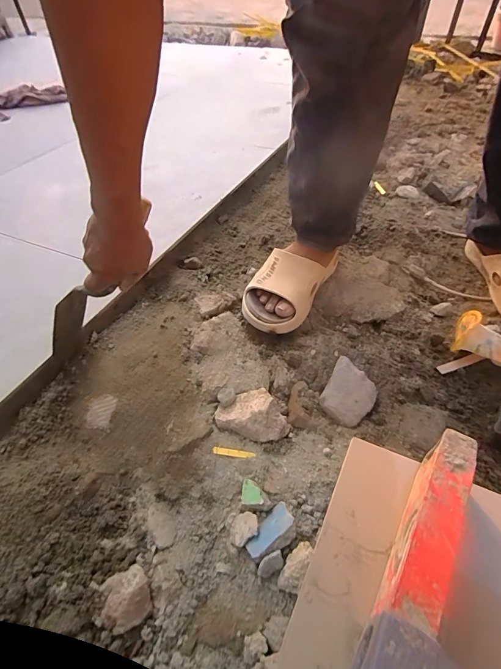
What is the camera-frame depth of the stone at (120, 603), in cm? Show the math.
Edges: (123, 571), (122, 634)
True span parallel to the image plane ≈ 6.2 cm
Span in the image = √((123 - 122)² + (634 - 571)²) = 63 px
Focal length ≈ 370 px
Distance = focal length × true span / span in the image = 370 × 6.2 / 63 = 36.4 cm
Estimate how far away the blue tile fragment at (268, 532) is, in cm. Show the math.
Edges: (291, 513), (253, 560)
True span parallel to the image plane ≈ 6.4 cm
Span in the image = √((291 - 253)² + (560 - 513)²) = 60 px
Distance = focal length × true span / span in the image = 370 × 6.4 / 60 = 39.5 cm
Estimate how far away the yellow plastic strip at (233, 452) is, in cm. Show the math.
Edges: (212, 450), (255, 456)
True span parallel to the image plane ≈ 5.6 cm
Span in the image = √((255 - 212)² + (456 - 450)²) = 43 px
Distance = focal length × true span / span in the image = 370 × 5.6 / 43 = 48.2 cm
